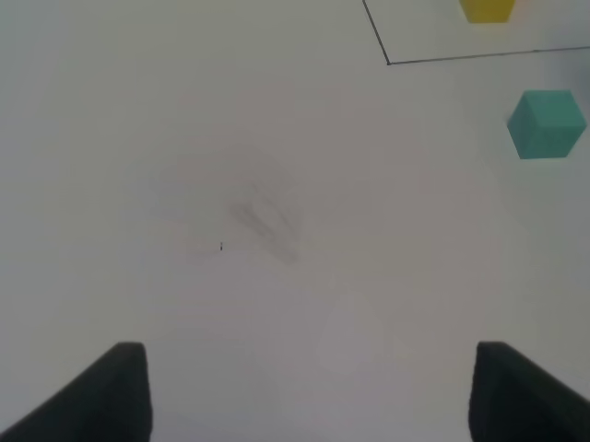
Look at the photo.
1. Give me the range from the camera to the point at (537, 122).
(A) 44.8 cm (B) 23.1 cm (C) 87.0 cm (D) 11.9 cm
(A) 44.8 cm
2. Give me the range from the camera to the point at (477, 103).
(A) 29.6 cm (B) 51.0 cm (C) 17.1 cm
(B) 51.0 cm
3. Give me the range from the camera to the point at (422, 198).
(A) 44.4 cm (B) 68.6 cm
(A) 44.4 cm
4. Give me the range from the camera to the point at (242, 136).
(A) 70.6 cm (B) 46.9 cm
(B) 46.9 cm
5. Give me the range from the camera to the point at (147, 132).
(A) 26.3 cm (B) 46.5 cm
(B) 46.5 cm
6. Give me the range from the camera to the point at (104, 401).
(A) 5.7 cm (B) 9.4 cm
(B) 9.4 cm
